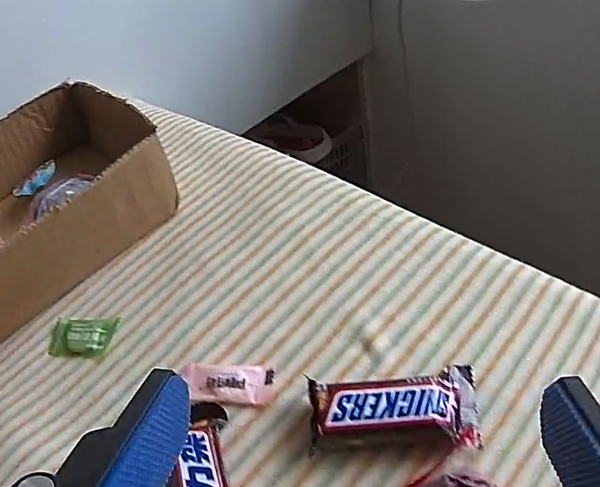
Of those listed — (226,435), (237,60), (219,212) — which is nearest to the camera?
(226,435)

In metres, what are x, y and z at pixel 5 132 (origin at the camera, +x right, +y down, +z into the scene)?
(-0.249, -0.091, 0.401)

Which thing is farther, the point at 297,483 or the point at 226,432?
the point at 226,432

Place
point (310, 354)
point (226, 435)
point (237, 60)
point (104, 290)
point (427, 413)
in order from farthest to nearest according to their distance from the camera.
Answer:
1. point (237, 60)
2. point (104, 290)
3. point (310, 354)
4. point (226, 435)
5. point (427, 413)

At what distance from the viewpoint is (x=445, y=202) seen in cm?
85.0

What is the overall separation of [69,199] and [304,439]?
0.605ft

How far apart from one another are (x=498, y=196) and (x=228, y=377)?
608 millimetres

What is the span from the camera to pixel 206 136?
43.1 centimetres

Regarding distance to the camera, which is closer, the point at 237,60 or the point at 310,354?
the point at 310,354

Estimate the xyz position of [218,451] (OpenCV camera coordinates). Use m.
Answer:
(-0.037, 0.091, 0.224)

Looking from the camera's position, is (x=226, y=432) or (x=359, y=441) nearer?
(x=359, y=441)

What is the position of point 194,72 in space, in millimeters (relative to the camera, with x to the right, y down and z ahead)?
(-121, -190, 580)

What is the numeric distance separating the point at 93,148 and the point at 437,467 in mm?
375

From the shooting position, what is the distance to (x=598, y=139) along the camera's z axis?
58.0 cm

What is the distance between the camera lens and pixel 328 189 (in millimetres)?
358

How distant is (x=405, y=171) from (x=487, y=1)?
0.346 metres

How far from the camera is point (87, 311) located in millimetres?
316

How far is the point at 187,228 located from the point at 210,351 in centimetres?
10.3

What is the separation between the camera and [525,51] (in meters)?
0.588

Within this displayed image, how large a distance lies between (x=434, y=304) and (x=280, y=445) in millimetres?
109

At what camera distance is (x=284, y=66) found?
67.5cm

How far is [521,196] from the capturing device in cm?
72.4

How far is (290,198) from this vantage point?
0.356 m
